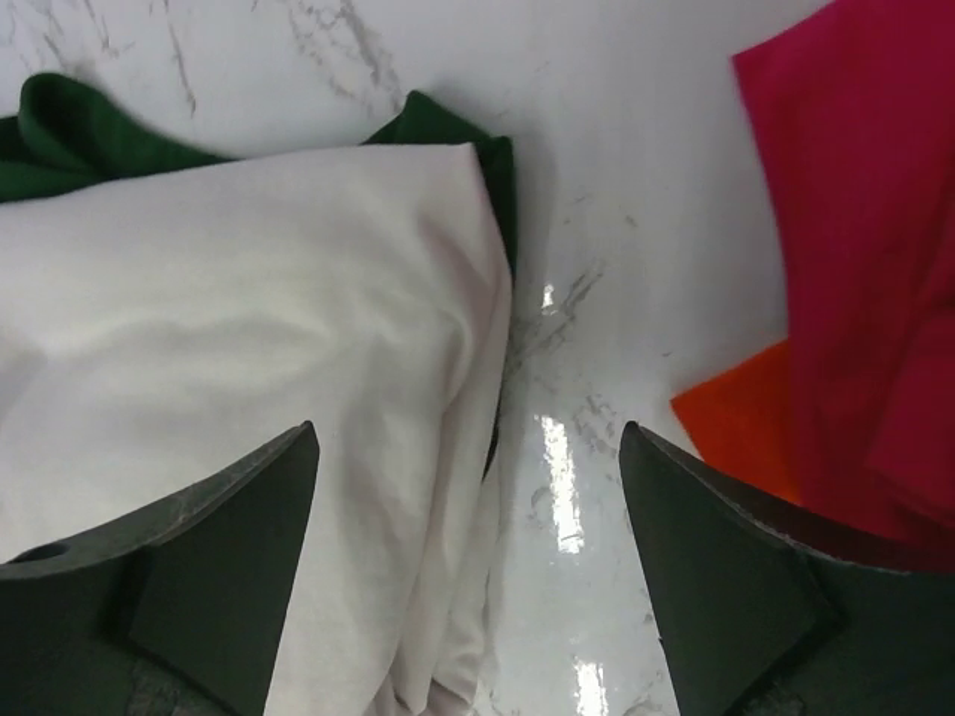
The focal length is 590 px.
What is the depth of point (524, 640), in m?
0.201
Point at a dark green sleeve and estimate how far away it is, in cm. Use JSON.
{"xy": [60, 142], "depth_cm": 22.2}
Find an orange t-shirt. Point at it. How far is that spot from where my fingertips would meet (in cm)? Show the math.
Where the fingertips would meet: pixel (467, 441), depth ≈ 14.9 cm
Orange t-shirt: pixel (739, 418), depth ≈ 14.9 cm
Ahead = object depth - fingertip depth = 14.9 - 14.9 = 0.0 cm
Right of the fingertips ≈ 7.0 cm
Down from the fingertips ≈ -0.6 cm
Straight-line distance = √(ahead² + right² + down²) = √(0.0² + 7.0² + (-0.6)²) = 7.0 cm
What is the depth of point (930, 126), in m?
0.104
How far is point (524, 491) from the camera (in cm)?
18.7
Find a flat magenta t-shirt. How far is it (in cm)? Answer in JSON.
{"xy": [881, 224], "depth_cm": 11.4}
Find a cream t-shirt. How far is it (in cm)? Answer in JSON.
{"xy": [224, 373], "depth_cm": 18.5}
